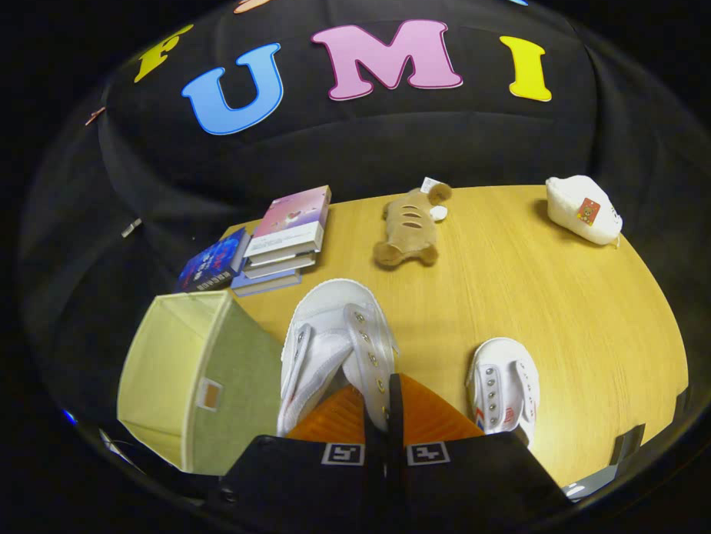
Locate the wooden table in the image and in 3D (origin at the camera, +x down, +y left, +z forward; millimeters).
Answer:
[565, 312], at (77, -317, 281)

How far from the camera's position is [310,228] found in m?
0.47

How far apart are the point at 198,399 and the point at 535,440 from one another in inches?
15.21

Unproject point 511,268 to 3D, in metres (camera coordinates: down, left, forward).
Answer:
(0.000, -0.269, 0.379)

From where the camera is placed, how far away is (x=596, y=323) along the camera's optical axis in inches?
9.55

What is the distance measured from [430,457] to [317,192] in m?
0.63

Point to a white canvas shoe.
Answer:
(330,327)

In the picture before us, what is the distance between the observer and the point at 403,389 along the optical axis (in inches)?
4.45

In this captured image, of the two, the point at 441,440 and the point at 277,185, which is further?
the point at 277,185

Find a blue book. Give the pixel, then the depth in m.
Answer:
(215,262), 0.540 m

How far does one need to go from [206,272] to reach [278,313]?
238 mm

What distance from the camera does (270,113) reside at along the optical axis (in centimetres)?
54.5

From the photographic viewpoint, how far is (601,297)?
26.6 centimetres

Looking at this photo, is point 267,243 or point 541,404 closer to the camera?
point 541,404

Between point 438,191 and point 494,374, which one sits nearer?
point 494,374

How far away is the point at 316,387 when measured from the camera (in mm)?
111

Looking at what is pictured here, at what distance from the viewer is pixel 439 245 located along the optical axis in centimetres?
47.6

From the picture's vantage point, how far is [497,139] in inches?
21.43

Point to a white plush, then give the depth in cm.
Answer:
(585,210), 30.3 cm

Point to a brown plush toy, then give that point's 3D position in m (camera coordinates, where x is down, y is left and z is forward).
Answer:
(412, 228), at (-0.082, -0.102, 0.445)

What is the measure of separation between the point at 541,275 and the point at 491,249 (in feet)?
0.37

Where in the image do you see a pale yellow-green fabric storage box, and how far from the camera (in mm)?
(196, 373), 197 mm

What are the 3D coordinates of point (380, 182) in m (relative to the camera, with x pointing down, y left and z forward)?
(-0.285, -0.069, 0.704)
